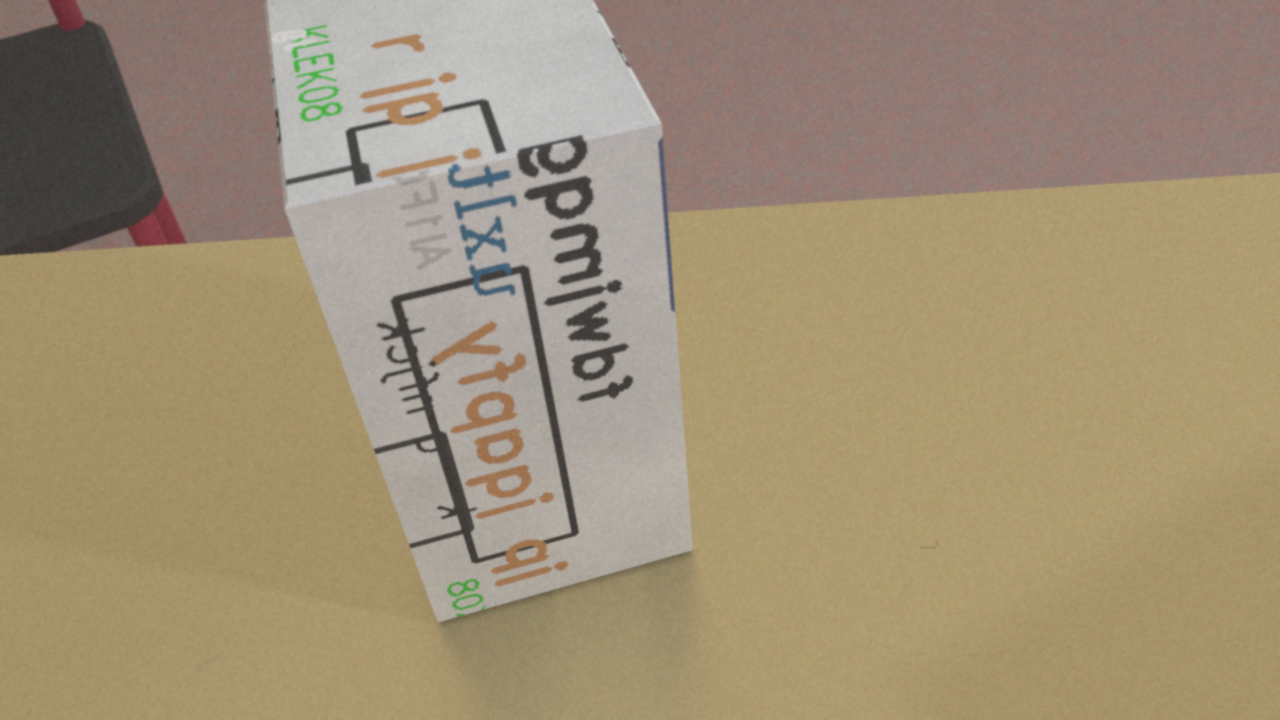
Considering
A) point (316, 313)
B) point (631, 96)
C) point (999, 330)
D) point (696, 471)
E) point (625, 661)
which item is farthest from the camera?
point (316, 313)

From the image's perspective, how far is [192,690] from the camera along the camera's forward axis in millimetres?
261

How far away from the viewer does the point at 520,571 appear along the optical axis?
0.264m

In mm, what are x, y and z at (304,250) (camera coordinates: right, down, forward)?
(-56, -18, 188)

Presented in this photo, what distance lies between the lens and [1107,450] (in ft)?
0.952

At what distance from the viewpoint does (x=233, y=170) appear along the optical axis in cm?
189.4

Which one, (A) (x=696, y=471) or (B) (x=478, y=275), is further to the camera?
(A) (x=696, y=471)

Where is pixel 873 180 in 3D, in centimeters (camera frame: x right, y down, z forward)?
(35.9, -27.6, 174.1)

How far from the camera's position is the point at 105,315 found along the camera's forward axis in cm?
35.9

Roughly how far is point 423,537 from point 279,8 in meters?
0.114

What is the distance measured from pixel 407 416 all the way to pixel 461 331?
23mm

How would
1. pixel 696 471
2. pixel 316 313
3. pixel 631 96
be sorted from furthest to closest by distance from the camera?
pixel 316 313, pixel 696 471, pixel 631 96

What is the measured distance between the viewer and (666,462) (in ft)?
0.826

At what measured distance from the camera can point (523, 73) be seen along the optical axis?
0.205 meters

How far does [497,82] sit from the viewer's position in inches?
8.00

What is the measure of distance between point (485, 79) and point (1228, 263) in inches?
9.56

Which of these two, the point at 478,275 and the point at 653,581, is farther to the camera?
the point at 653,581

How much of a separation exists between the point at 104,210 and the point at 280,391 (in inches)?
32.62

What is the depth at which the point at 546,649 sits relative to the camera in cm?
26.2

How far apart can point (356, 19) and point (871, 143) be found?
1666mm

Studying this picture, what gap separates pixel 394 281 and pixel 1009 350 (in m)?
0.190

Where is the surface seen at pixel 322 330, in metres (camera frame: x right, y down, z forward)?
(-0.097, -0.009, 0.346)
